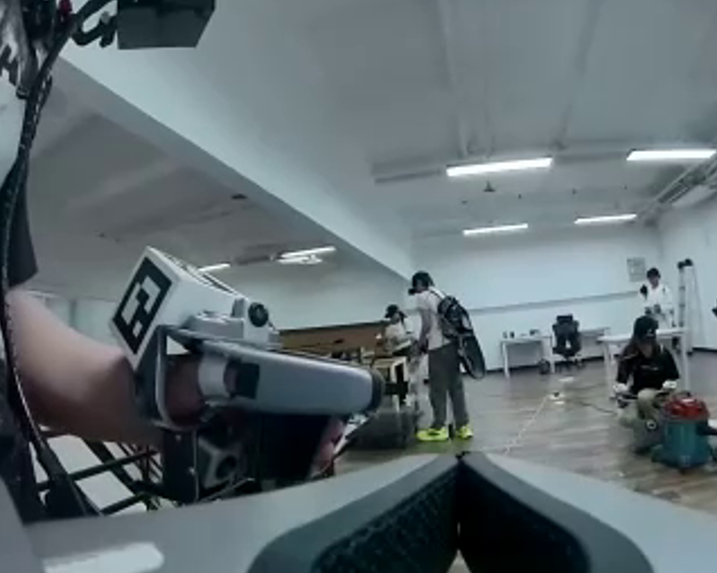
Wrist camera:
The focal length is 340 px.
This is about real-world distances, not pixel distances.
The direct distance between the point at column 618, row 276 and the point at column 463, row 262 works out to 2.88 m.
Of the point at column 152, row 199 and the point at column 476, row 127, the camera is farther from the point at column 152, row 199.
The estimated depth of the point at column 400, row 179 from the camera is 5.00 m.
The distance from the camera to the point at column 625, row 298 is 4.75 m.
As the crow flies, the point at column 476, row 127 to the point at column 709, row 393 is 4.21 m.
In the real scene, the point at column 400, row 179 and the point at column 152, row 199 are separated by 3.80 m, point to point.
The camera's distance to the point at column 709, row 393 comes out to 2.25 m.
